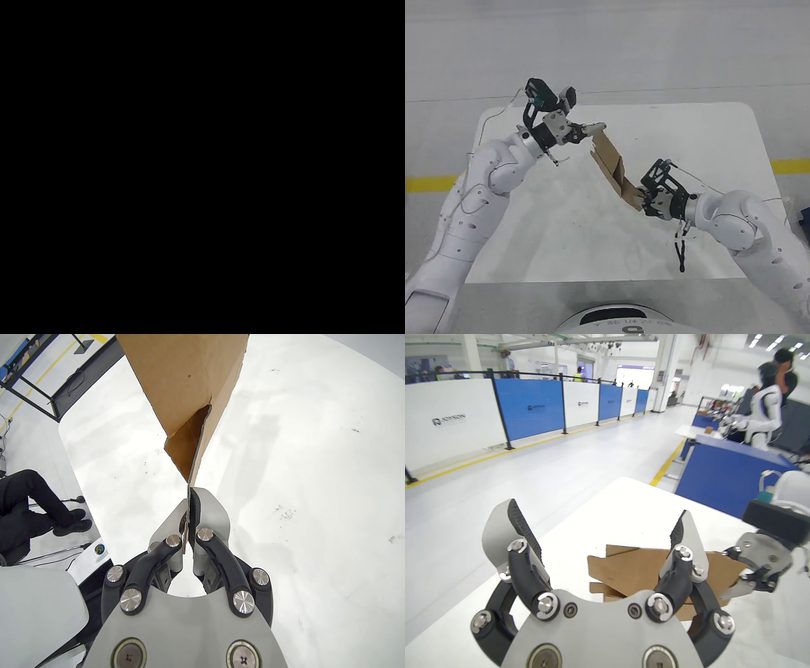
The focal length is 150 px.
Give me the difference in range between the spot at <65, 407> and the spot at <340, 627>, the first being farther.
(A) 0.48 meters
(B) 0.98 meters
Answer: (B)
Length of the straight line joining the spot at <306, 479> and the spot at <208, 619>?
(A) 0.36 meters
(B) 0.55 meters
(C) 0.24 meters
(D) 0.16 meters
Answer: (C)
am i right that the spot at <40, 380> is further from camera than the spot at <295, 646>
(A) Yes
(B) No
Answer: (A)
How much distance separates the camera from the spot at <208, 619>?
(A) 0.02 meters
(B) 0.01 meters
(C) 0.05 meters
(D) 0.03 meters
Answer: (C)
